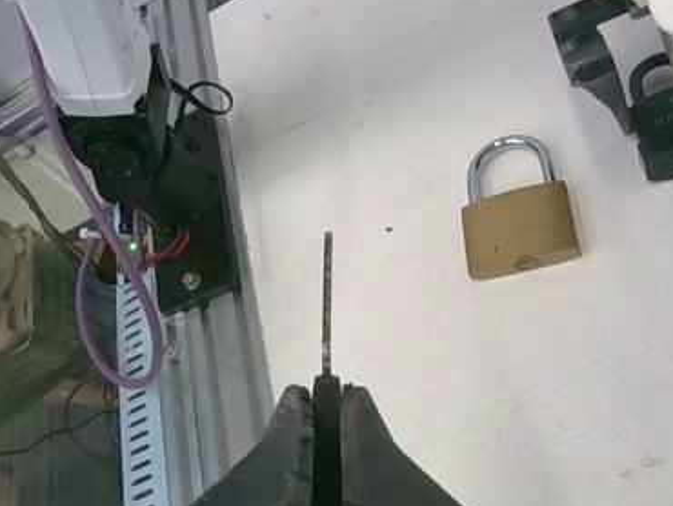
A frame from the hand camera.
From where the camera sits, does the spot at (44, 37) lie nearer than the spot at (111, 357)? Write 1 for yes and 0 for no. 1
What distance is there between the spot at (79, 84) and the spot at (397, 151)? 222 millimetres
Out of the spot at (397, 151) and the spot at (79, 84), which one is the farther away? The spot at (397, 151)
